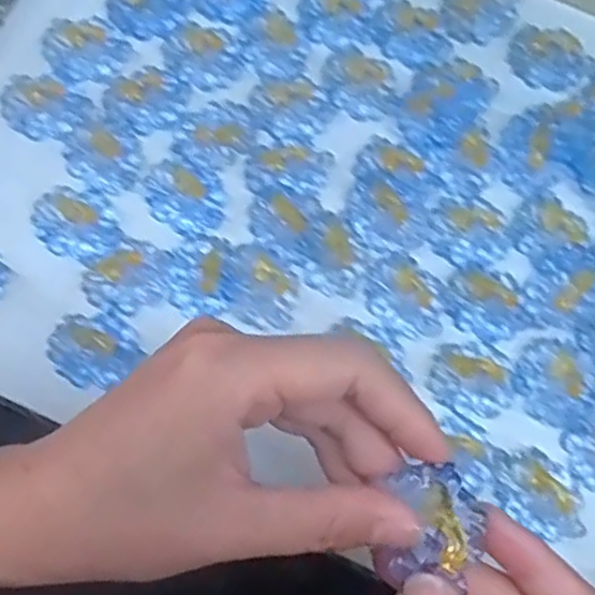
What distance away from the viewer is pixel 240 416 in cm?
19.1

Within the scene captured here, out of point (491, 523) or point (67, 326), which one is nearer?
point (491, 523)

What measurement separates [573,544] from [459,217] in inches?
5.65

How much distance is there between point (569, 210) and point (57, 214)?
22.7 centimetres

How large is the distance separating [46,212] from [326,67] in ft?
0.469

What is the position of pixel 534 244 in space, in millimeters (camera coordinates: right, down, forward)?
(105, -23, 335)

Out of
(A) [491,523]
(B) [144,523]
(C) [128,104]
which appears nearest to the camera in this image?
(B) [144,523]

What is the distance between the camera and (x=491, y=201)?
1.109 ft

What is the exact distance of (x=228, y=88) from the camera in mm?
351

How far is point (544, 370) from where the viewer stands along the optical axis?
320 mm

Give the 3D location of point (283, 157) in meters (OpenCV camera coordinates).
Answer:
(-0.006, -0.062, 0.332)

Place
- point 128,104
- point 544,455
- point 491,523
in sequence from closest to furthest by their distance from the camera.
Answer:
point 491,523, point 544,455, point 128,104

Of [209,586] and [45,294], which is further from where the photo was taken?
[209,586]

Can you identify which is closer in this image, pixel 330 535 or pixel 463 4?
pixel 330 535

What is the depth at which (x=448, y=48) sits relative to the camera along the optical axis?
1.162 ft

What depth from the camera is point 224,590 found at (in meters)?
0.370

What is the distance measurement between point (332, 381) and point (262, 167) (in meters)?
0.163

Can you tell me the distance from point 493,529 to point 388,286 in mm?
135

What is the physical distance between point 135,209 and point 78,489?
0.167m

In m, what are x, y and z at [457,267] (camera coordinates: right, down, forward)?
(0.070, -0.013, 0.332)

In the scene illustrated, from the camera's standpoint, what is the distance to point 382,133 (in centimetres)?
34.4

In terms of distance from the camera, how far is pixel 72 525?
194 millimetres

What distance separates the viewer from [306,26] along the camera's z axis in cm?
35.7
